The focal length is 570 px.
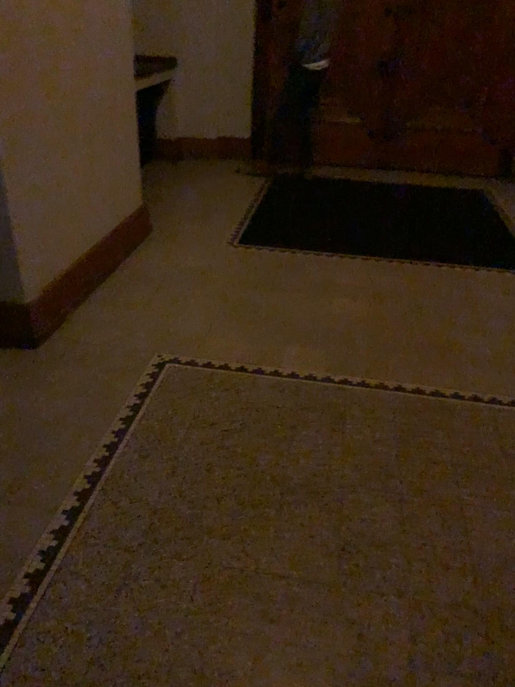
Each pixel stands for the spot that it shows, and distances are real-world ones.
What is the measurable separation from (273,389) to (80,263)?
135 cm

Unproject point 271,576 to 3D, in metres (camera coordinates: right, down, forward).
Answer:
(0.04, 0.70, 1.65)

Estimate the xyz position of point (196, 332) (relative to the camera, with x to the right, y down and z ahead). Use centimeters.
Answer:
(-31, -2, 286)

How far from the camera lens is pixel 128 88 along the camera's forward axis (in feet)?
11.7

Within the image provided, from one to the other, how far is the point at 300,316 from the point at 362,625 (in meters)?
1.77

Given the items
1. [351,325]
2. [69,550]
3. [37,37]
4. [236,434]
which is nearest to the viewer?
[69,550]

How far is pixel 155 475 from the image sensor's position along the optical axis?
1.98m

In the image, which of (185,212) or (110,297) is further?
(185,212)

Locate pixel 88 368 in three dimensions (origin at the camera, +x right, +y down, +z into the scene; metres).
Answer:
(-0.75, 0.14, 2.54)

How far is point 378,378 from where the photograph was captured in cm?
257

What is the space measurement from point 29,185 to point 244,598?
1924mm

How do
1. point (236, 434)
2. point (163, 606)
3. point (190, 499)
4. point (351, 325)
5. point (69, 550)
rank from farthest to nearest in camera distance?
point (351, 325), point (236, 434), point (190, 499), point (69, 550), point (163, 606)

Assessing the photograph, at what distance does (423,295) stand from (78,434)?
216 centimetres

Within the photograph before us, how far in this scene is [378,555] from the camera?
68.0 inches

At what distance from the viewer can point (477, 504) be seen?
1.94 metres

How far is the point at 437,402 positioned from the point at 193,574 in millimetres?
1304

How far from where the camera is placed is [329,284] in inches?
136

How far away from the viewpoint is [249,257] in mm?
3740

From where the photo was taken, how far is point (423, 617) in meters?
1.56

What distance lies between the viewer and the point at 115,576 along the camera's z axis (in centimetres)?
162

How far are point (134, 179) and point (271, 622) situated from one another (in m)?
3.05

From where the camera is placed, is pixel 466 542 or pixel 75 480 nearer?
pixel 466 542

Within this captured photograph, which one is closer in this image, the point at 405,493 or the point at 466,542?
the point at 466,542
